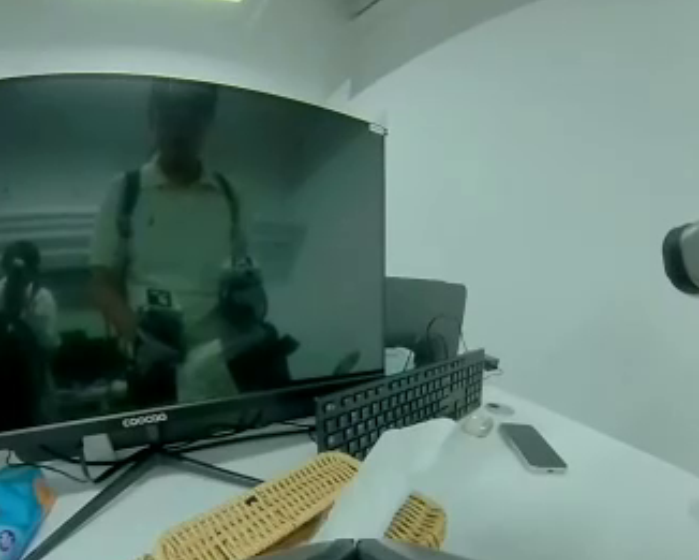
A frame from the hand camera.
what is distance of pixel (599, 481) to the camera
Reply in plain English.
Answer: Roughly 35.2 cm from the viewpoint.
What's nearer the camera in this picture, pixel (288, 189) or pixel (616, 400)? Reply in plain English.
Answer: I'd say pixel (288, 189).
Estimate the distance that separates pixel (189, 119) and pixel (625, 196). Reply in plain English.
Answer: Roughly 143.7 cm.
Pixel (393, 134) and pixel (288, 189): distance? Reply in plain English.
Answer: I get 219.2 cm.
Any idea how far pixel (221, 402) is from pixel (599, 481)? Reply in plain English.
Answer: 55.0 cm
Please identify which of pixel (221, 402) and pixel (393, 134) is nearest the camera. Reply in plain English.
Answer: Pixel (221, 402) is in front.
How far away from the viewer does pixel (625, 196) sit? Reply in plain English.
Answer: I'd estimate 107.8 cm.
